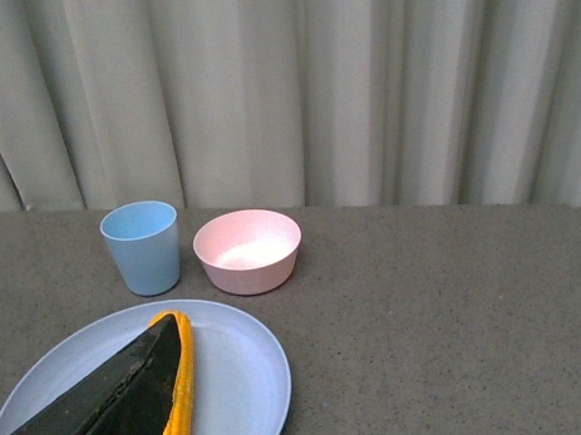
**Question:** Where's the corn relative to you, gripper frame, all three ways? Report lengths in inches.
**Answer:** left: 4.8, down: 9.6, forward: 6.2

**Question:** up or down, tool frame, gripper line to the plate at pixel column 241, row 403, how far
Report lengths in inches.
**Answer:** down: 10.5

**Question:** What's the left-right separation from the fingertips to the plate? Report lengths in inches.
**Answer:** left: 3.3

**Question:** The plate — how far ahead of the fingertips along the approach axis? Report lengths in inches. Digits only.
**Answer:** 7.8

